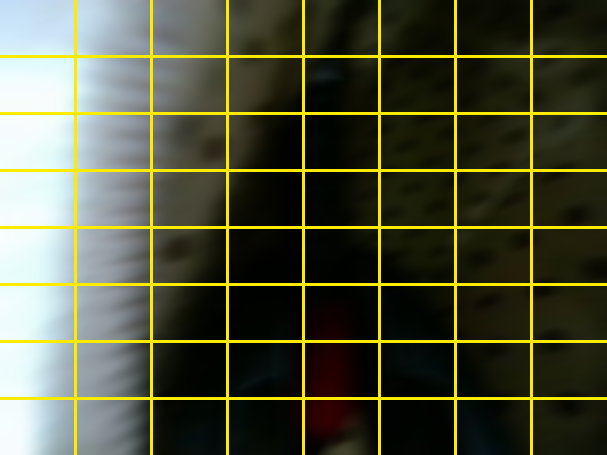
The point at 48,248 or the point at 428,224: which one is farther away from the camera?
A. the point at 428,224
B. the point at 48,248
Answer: A.
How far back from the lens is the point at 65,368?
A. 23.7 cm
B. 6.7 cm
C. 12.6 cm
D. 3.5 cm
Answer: B.
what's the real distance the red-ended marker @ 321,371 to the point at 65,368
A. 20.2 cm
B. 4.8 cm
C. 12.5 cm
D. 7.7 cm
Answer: B.
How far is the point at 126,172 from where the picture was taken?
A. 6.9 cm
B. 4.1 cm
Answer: A.
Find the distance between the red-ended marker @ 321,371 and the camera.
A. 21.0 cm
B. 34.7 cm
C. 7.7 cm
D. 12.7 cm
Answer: C.
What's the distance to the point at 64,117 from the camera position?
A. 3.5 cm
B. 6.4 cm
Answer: B.
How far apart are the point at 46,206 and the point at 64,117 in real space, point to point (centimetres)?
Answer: 1.6 cm
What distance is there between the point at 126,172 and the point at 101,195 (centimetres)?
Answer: 0.6 cm
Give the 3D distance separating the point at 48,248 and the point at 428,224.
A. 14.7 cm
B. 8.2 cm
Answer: B.
